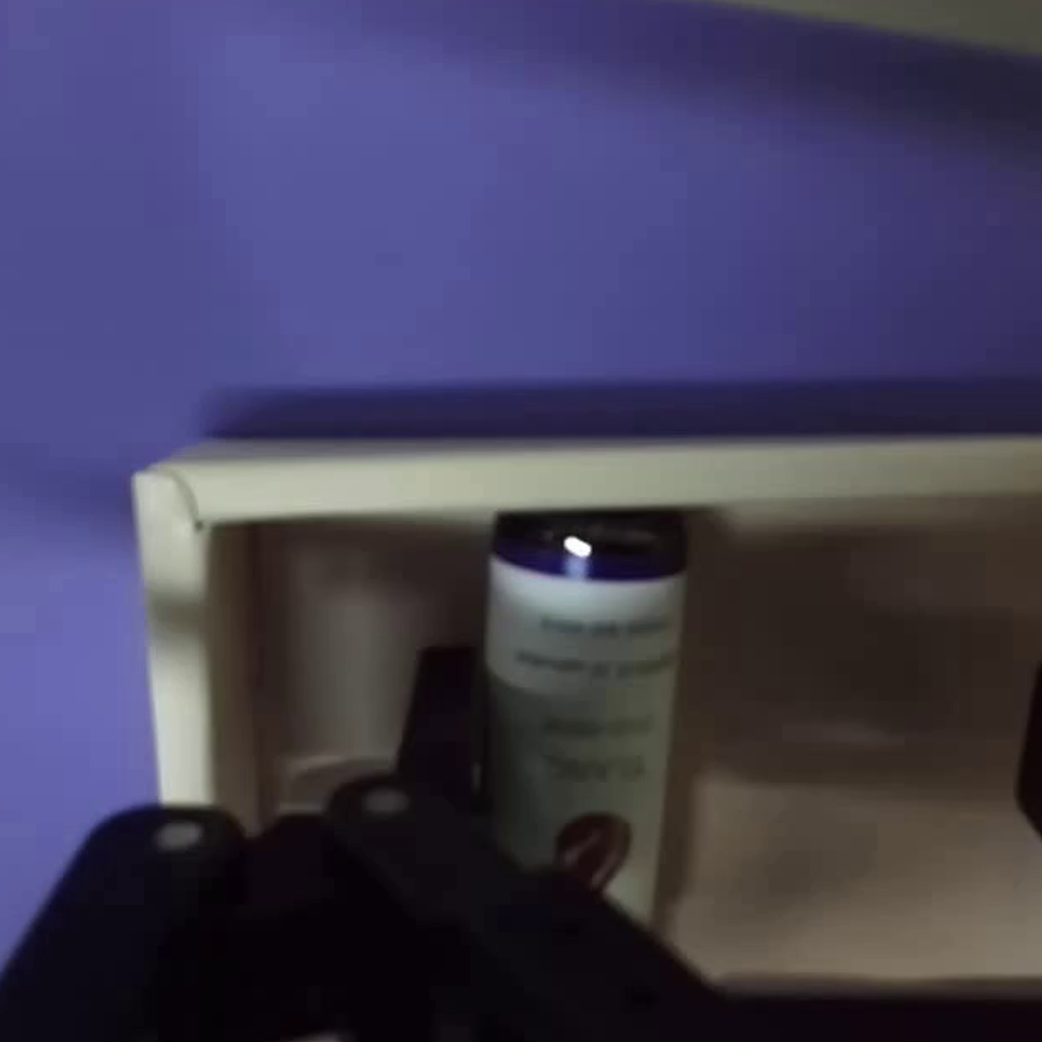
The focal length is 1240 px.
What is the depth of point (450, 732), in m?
0.14
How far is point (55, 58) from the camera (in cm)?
15.3
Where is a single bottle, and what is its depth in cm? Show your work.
Location: (586, 683)
Endpoints: (488, 702), (674, 717)
Apparent span = √((674 − 488)² + (717 − 702)²) = 187 px
Actual span ≈ 2.2 cm
Depth = focal length × actual span ÷ apparent span = 1240 × 2.2 ÷ 187 = 14.6 cm
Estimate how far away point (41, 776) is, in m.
0.17
